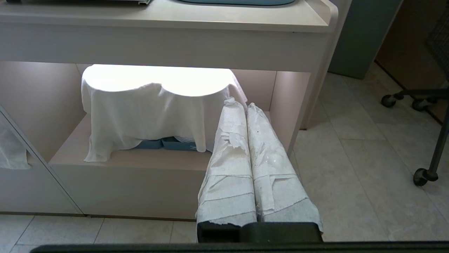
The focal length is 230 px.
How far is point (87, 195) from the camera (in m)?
0.953
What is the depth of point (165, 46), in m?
0.507
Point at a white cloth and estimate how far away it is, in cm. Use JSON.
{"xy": [148, 103], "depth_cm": 75.8}
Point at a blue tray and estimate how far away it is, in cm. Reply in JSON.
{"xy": [147, 144], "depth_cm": 86.2}
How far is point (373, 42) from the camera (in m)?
1.876
